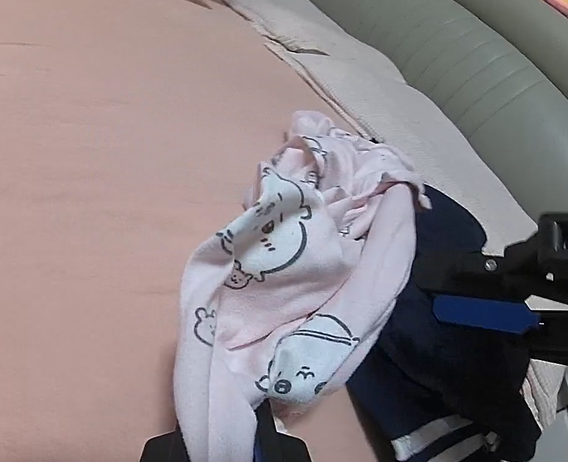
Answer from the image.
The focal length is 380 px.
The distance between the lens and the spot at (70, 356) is 4.9 inches.
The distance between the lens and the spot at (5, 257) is 5.2 inches.
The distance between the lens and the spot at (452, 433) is 6.7 inches.
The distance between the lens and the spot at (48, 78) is 9.1 inches.
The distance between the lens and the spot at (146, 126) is 10.0 inches.
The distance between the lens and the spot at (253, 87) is 17.2 inches.
